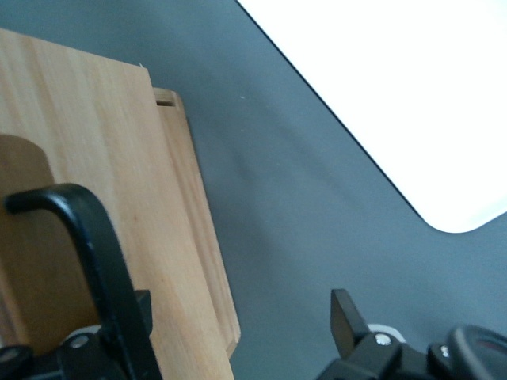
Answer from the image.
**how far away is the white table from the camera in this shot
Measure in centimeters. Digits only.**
29.6

